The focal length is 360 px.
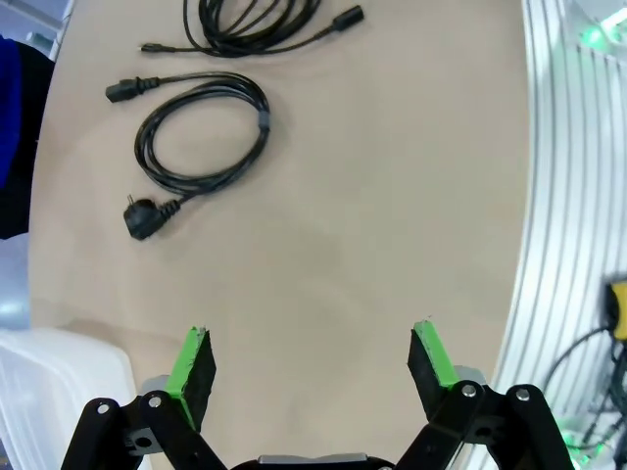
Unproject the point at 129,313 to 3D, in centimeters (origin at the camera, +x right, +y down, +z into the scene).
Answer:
(-20.6, 8.2, 35.9)

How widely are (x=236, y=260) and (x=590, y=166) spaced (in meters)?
0.507

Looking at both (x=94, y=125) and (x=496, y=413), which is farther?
(x=94, y=125)

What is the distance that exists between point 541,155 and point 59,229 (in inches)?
25.70

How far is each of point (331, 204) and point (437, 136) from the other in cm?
11.6

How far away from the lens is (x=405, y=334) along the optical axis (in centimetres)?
31.6

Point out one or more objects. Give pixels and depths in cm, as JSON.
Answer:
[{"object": "ribbed metal rail", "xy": [568, 196], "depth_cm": 41.5}]

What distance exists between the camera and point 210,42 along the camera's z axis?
32.2 cm

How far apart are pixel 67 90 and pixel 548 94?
67.2 centimetres

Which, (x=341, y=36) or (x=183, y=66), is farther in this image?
(x=183, y=66)

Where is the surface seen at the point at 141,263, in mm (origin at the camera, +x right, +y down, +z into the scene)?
(-184, 25, 352)

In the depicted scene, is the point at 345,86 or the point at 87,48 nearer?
the point at 345,86

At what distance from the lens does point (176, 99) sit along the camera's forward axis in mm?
328

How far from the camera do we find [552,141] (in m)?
0.414

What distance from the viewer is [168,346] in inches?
13.91

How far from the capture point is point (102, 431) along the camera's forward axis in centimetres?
7.3

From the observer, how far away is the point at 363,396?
0.325 m

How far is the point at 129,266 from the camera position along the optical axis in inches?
13.98
